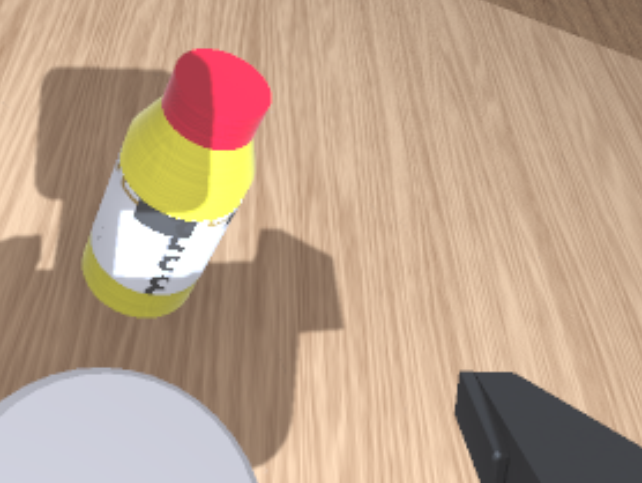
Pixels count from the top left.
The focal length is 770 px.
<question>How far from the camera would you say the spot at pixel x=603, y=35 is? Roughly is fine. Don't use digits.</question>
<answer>Two hundred twenty-five centimetres</answer>
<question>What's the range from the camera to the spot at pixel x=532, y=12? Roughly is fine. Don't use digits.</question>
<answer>Two hundred fifteen centimetres</answer>
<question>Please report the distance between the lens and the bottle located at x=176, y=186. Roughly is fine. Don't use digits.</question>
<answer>Twenty-two centimetres</answer>
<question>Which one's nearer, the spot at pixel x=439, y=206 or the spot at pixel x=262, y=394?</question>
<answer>The spot at pixel x=262, y=394</answer>
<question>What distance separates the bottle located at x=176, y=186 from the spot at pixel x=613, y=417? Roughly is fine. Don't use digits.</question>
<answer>Twenty-two centimetres</answer>
